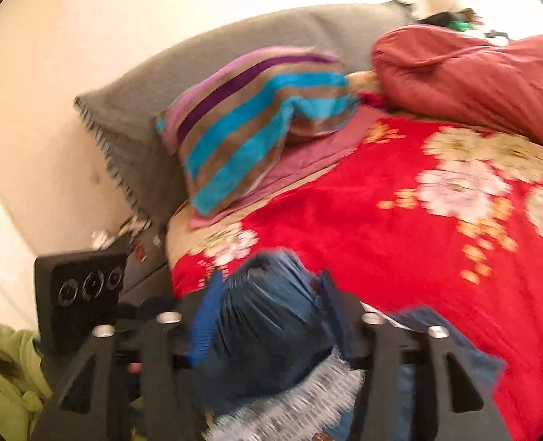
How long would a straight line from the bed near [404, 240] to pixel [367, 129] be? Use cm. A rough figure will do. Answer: about 42 cm
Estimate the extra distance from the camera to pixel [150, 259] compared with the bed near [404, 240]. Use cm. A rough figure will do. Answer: about 45 cm
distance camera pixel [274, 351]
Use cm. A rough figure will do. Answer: about 13 cm
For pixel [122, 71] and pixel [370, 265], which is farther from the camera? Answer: pixel [122, 71]
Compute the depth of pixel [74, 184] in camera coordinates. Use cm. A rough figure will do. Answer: about 74 cm
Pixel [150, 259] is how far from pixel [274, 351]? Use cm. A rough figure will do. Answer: about 72 cm
